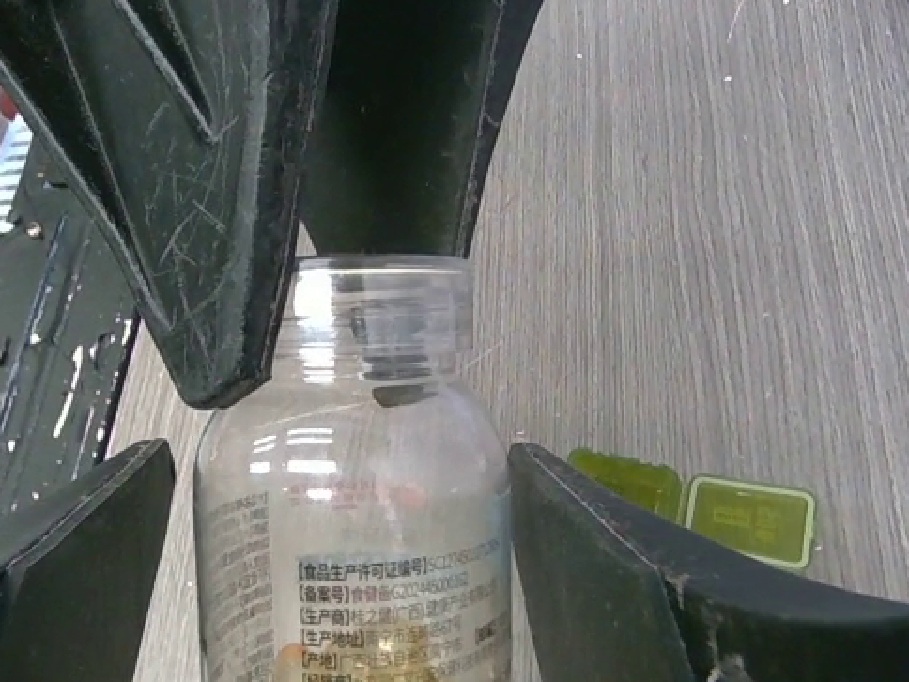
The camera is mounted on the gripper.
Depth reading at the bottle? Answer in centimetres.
9.5 cm
